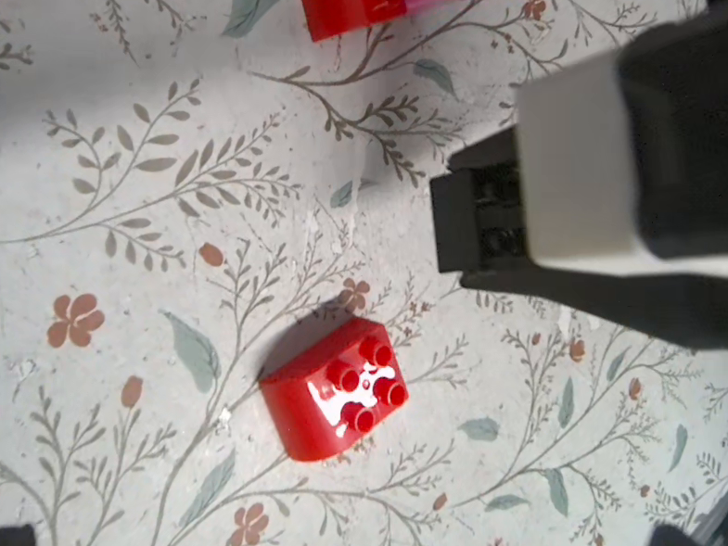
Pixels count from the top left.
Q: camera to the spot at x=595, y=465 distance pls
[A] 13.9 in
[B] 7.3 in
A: [A] 13.9 in
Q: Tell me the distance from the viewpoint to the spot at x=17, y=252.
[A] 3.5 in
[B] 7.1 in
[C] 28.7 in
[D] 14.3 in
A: [B] 7.1 in
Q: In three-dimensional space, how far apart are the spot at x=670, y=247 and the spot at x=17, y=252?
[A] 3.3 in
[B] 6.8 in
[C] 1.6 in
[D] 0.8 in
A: [B] 6.8 in
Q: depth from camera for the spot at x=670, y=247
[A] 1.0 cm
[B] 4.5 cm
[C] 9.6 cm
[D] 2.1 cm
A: [C] 9.6 cm
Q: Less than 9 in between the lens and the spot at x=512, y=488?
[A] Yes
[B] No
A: [B] No
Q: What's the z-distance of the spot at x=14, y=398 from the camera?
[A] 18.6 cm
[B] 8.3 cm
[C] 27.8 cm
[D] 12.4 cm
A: [A] 18.6 cm
